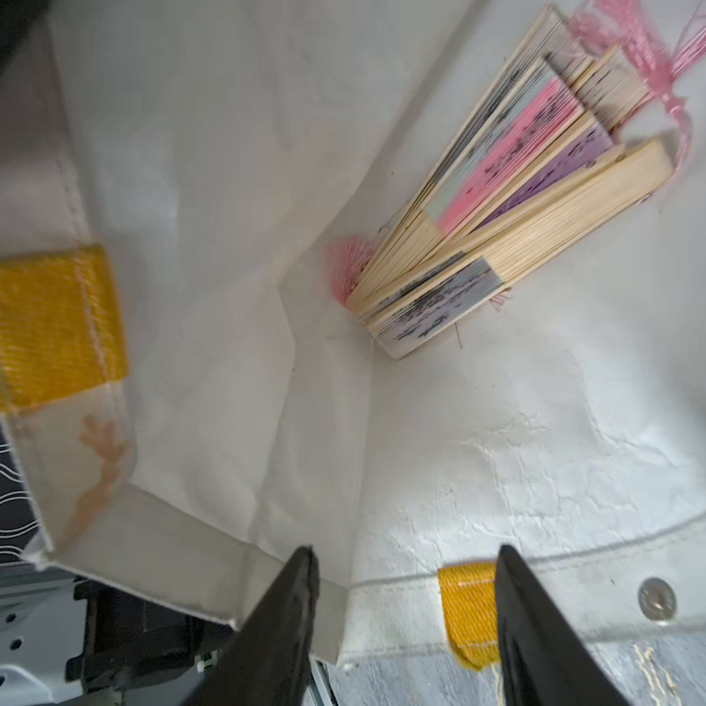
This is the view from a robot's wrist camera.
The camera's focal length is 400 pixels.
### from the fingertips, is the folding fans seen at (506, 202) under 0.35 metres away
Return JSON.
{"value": true}

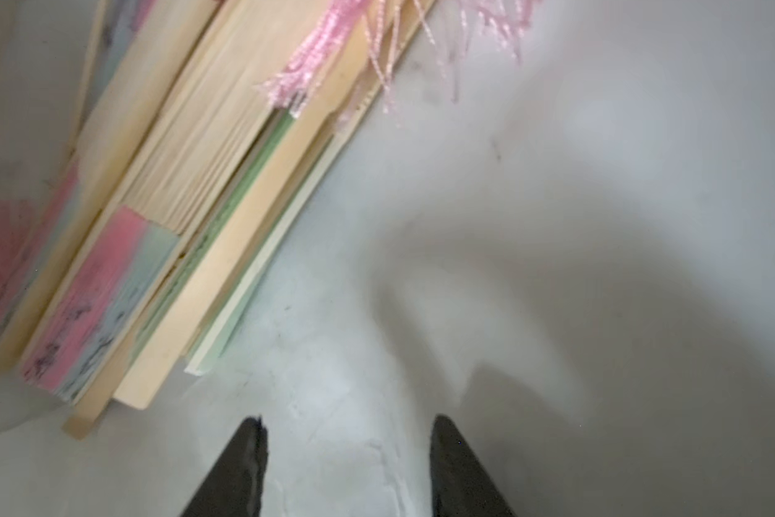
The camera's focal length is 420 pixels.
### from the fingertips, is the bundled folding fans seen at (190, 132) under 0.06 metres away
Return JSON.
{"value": false}

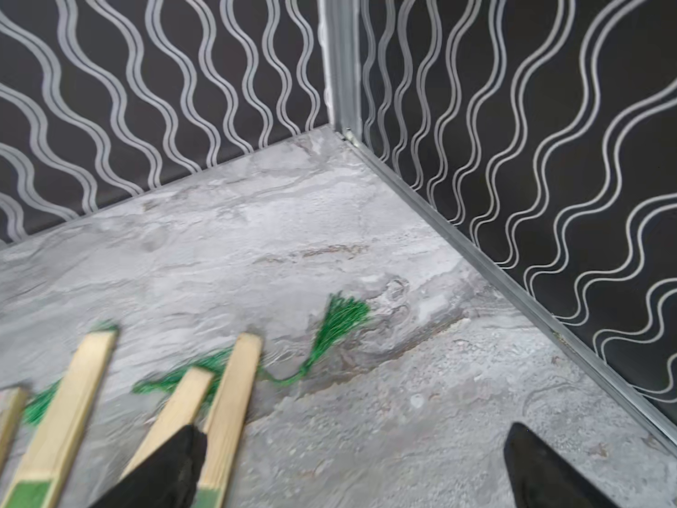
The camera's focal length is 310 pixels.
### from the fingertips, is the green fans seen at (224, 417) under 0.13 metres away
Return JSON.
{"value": false}

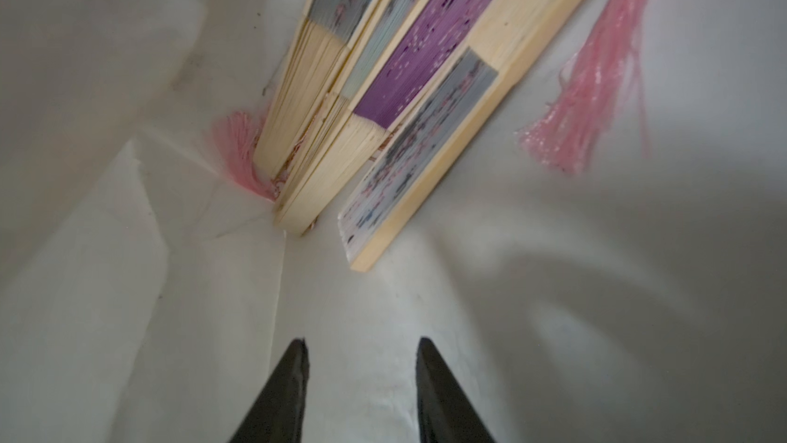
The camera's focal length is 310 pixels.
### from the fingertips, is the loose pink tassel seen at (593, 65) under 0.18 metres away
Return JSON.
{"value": true}

